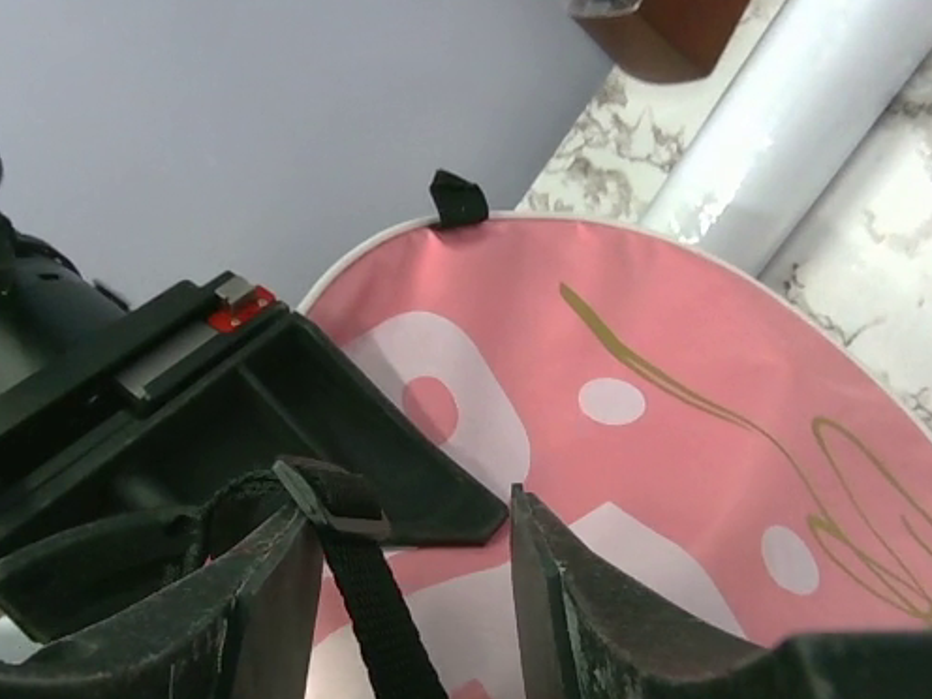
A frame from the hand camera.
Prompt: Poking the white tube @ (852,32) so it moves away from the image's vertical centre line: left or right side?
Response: Left

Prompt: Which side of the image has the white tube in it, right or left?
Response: Right

